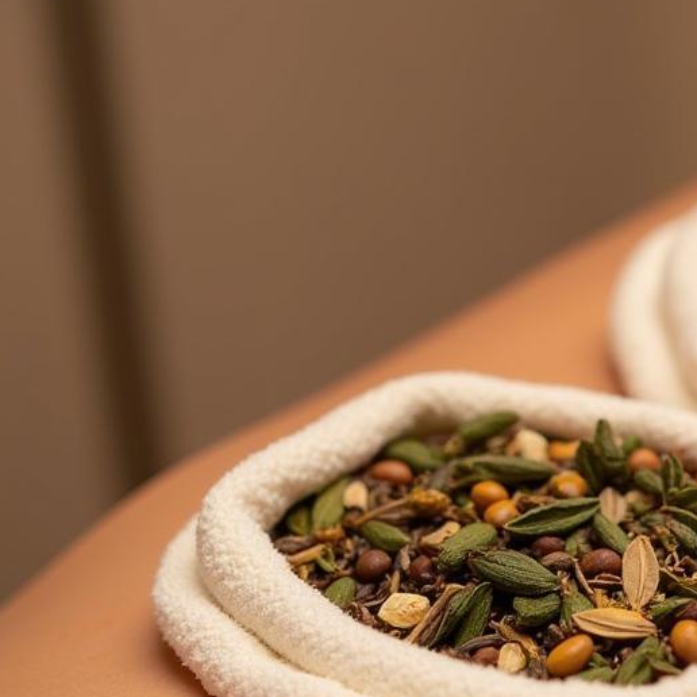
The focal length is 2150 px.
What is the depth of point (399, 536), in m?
0.382
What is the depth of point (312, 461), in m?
0.394
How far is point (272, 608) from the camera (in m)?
0.361
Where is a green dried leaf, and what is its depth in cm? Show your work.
Pixel: (555, 518)
Opposite edges: (507, 528), (597, 505)
Size in the image = sqrt((597 - 507)^2 + (528 - 505)^2) = 93 px
Real size ≈ 1.7 cm
Depth = focal length * real size / size in the image = 2150 * 1.7 / 93 = 39.3 cm
